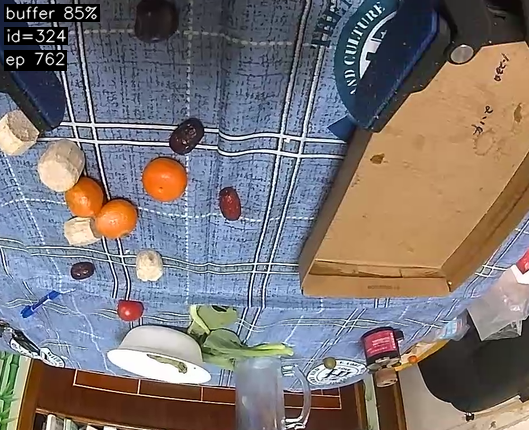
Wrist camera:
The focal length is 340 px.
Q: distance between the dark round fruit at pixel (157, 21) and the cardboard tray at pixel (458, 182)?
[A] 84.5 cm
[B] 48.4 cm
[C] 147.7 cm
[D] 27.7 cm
D

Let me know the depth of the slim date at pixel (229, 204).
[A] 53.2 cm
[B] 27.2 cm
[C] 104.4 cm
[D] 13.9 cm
B

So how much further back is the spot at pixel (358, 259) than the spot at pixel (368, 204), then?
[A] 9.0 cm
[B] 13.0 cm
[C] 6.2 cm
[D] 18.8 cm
C

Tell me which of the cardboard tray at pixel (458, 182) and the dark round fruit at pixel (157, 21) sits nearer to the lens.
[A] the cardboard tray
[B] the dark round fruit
B

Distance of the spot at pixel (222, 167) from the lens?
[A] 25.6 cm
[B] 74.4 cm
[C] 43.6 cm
A

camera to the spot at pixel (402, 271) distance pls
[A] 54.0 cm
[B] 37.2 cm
B

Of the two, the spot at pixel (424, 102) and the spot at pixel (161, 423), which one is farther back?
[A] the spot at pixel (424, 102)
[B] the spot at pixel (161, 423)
B

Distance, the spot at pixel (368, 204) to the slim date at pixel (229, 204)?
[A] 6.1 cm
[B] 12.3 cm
B

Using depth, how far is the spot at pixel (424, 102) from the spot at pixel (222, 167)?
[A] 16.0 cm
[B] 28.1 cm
A

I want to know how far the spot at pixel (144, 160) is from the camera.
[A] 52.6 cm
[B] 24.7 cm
B

